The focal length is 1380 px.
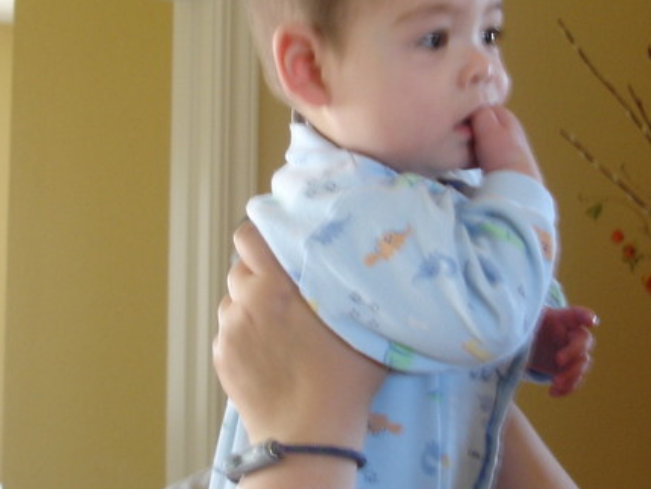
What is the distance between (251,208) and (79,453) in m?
2.30

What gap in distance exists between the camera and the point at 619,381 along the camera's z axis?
334cm

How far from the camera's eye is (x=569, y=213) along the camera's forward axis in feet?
10.5

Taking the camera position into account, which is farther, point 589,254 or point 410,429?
point 589,254

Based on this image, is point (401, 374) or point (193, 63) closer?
point (401, 374)

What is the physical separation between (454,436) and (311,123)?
0.32m

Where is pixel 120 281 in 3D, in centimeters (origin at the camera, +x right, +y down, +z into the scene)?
(-47, 8, 319)

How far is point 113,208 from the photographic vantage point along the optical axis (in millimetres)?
3236

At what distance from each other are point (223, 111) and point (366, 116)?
4.93ft

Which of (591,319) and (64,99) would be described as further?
(64,99)

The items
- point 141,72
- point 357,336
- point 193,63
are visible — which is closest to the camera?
point 357,336

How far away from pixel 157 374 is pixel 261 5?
6.26 ft

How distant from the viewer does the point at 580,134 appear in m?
3.23

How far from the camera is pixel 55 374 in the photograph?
11.0 feet

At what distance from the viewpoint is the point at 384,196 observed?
101 cm

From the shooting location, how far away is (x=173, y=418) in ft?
8.77

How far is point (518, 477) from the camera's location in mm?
1114

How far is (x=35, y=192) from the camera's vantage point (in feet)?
11.4

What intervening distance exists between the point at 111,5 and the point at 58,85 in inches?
11.3

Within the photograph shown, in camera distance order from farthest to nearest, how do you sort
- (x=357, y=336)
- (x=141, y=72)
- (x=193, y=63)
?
(x=141, y=72) > (x=193, y=63) > (x=357, y=336)

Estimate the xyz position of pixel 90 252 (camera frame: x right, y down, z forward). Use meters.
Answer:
(-0.55, 0.02, 3.28)

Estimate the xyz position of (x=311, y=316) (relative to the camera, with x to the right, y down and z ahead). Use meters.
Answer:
(-0.01, 0.05, 0.98)

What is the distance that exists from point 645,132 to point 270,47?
209 centimetres
